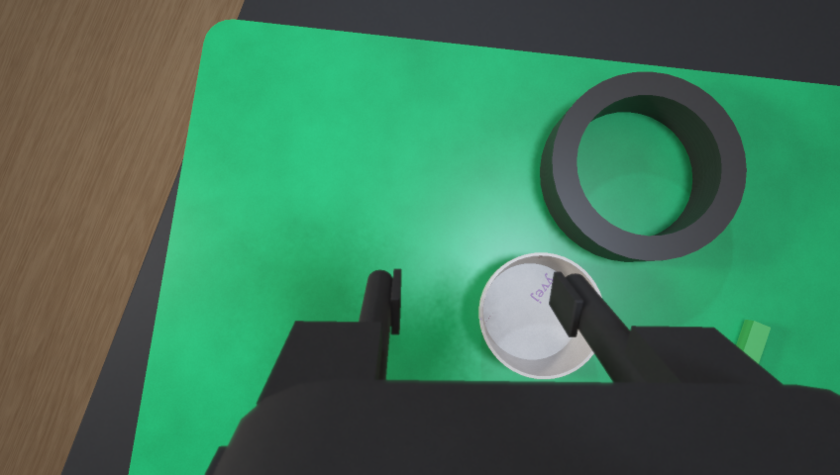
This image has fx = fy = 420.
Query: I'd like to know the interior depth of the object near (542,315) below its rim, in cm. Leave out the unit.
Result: 2.3
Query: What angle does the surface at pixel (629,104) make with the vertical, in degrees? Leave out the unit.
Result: 0
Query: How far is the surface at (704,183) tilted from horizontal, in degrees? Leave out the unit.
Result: 90
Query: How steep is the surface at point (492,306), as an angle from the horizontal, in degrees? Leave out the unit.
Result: 0
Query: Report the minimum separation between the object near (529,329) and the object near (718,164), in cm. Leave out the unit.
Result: 1.6
